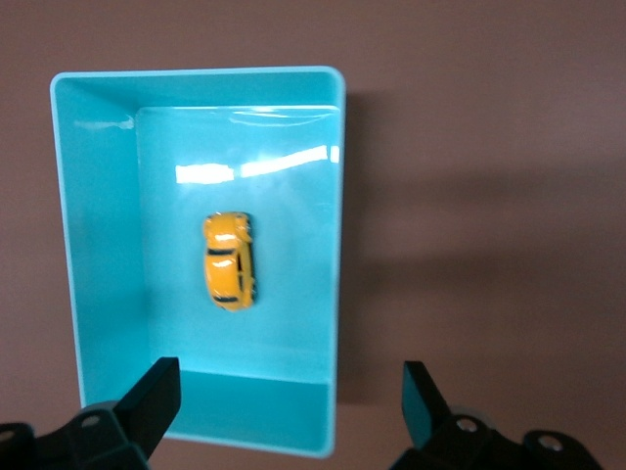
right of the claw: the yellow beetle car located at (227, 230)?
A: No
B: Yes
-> A: No
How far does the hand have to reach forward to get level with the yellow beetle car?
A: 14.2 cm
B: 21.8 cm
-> B: 21.8 cm
